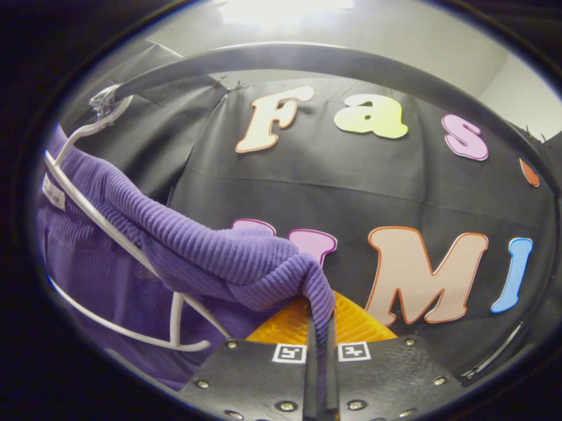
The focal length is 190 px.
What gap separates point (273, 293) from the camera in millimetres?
103

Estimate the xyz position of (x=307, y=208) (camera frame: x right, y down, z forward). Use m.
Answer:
(0.066, -0.006, 0.467)

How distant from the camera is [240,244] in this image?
10.6 cm

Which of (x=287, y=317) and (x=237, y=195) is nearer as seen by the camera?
(x=287, y=317)

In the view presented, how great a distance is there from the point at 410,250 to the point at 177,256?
1.366ft

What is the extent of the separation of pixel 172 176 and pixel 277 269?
68.1 centimetres

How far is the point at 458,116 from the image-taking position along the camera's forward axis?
1.240ft

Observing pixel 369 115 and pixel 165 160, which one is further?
pixel 165 160

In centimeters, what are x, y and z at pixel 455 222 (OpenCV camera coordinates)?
(42.6, 3.1, 31.0)

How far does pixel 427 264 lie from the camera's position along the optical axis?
12.16 inches

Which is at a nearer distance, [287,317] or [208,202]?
[287,317]

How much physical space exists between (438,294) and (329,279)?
0.292m

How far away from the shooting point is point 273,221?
19.49 inches

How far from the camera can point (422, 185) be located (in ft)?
1.214

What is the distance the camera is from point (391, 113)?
471mm

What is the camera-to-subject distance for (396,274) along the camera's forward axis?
33.2 centimetres

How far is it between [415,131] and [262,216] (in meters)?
0.559
